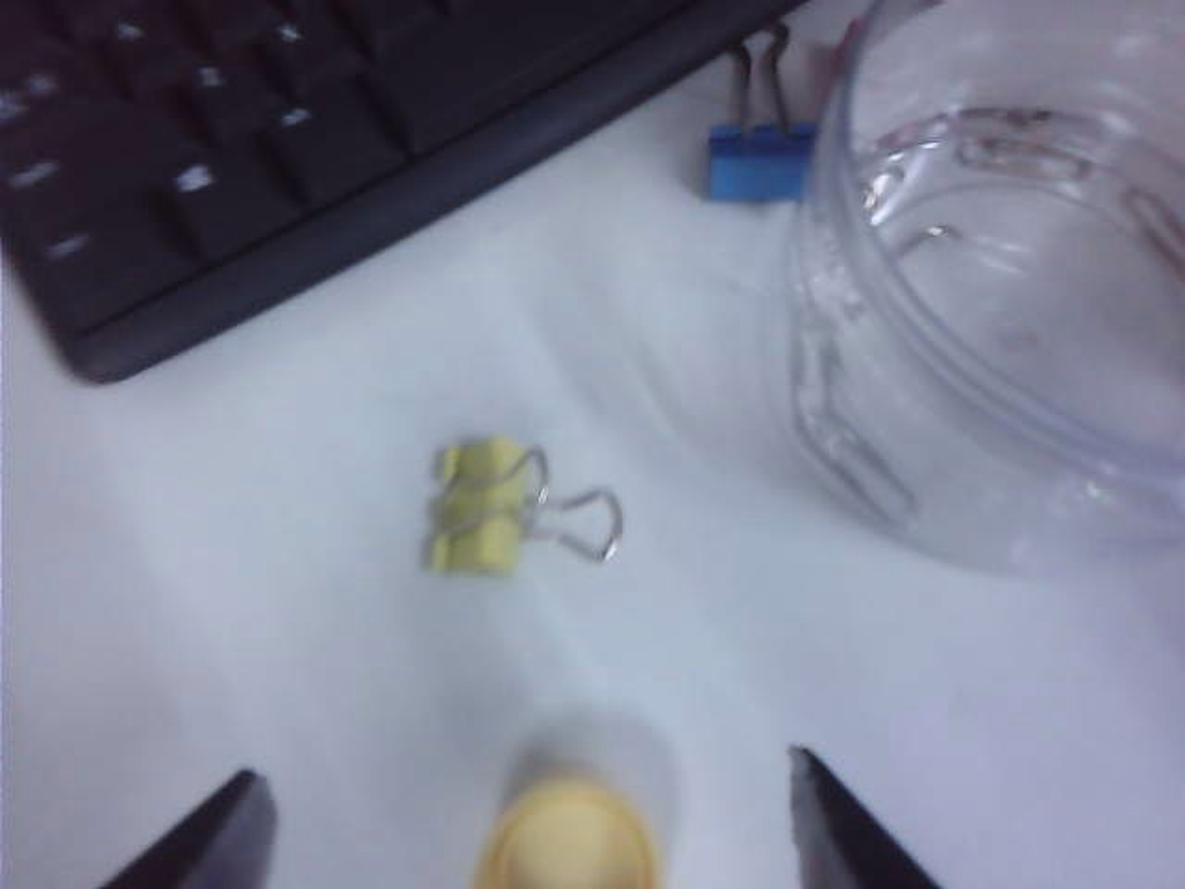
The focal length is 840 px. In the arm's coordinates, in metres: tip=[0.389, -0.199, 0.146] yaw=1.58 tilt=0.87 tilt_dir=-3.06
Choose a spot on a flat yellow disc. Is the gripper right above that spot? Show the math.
Flat yellow disc: at (569, 845)
Spot straight below the gripper: (583, 779)
Offset right in the picture ~ -0.002 m
Offset up in the picture ~ -0.011 m
Picture right, in the arm's axes = (cos(yaw), sin(yaw)) = (cos(1.58), sin(1.58)) = (-0.009, 1.000)
Picture up, in the arm's axes = (-sin(yaw), cos(yaw)) = (-1.000, -0.009)
Move = offset right * picture right + offset up * picture up = -0.002 * (-0.009, 1.000) + (-0.011) * (-1.000, -0.009) = (0.011, -0.002) m
Target = tip + move = (0.389, -0.199) + (0.011, -0.002) = (0.400, -0.201) m
Length of the move = sqrt(0.011**2 + (-0.002)**2) = 0.011 m
Lined up (within 0.02 m)? 0.011 < 0.02, so yes
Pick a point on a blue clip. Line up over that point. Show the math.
Blue clip: at (756, 160)
Spot straight below the gripper: (583, 779)
Offset right in the picture ~ 0.036 m
Offset up in the picture ~ 0.129 m
Picture right, in the arm's axes = (cos(yaw), sin(yaw)) = (cos(1.58), sin(1.58)) = (-0.009, 1.000)
Picture up, in the arm's axes = (-sin(yaw), cos(yaw)) = (-1.000, -0.009)
Move = offset right * picture right + offset up * picture up = 0.036 * (-0.009, 1.000) + 0.129 * (-1.000, -0.009) = (-0.129, 0.035) m
Target = tip + move = (0.389, -0.199) + (-0.129, 0.035) = (0.260, -0.164) m
Length of the move = sqrt((-0.129)**2 + 0.035**2) = 0.134 m
Lined up already (within 0.02 m)? 0.134 >= 0.02, so no
